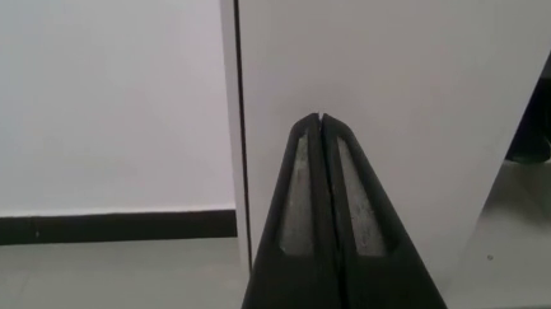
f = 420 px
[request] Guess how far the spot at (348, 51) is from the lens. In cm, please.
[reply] 26.7 cm
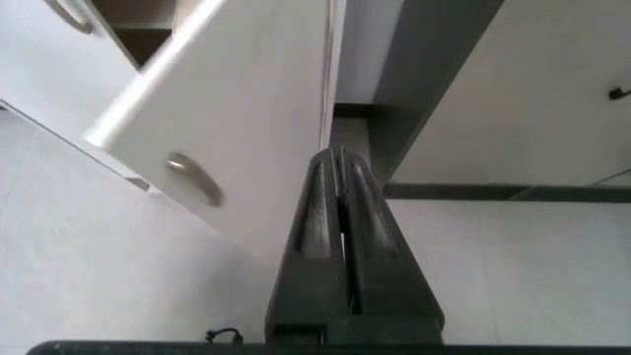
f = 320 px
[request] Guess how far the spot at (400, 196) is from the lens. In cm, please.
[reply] 104.5 cm
